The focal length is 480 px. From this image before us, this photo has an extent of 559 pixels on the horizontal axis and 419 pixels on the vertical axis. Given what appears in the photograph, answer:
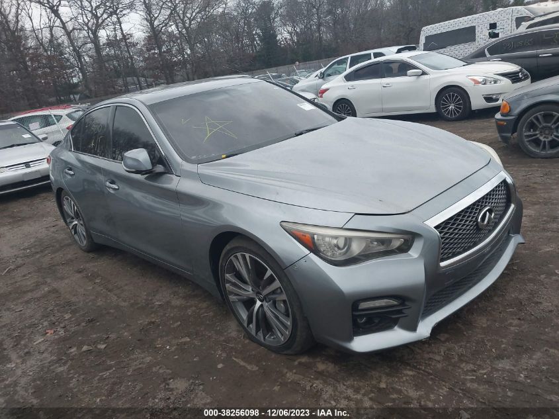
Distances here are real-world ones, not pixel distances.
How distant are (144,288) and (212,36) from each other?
44.9 meters

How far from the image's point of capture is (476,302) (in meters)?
3.23

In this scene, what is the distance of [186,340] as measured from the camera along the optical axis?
3.42 metres

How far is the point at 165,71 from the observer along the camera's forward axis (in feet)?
143

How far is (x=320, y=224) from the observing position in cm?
261

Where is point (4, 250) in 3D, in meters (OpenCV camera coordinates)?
(-3.61, 0.54, 6.32)

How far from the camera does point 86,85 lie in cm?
4069

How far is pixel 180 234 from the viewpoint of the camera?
348cm

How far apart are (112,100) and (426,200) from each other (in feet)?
10.3

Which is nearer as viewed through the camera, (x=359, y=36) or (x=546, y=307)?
(x=546, y=307)

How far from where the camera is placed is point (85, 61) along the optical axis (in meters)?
40.9

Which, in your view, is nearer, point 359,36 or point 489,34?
point 489,34

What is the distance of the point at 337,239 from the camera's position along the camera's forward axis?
8.41ft

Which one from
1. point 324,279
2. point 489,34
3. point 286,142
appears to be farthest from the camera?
point 489,34

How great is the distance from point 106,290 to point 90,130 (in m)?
1.61

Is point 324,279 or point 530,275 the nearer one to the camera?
point 324,279

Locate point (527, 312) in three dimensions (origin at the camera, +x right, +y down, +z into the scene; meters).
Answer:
(1.57, 0.65, 3.04)

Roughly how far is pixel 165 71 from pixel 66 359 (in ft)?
142

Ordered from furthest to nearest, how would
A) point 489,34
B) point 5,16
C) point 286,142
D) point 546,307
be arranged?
point 5,16, point 489,34, point 286,142, point 546,307

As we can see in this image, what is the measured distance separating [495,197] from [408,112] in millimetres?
8074

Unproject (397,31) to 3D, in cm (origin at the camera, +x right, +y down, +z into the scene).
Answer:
(1113, -1682, 4547)

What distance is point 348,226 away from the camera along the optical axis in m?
2.56

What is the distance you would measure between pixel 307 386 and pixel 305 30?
5206 centimetres
